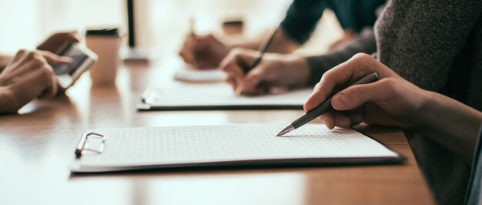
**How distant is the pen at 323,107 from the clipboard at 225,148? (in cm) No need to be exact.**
14

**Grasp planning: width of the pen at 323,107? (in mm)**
11

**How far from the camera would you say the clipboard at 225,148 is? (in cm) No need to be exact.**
79

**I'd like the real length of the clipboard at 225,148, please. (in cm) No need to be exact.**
33

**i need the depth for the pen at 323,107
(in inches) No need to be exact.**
34

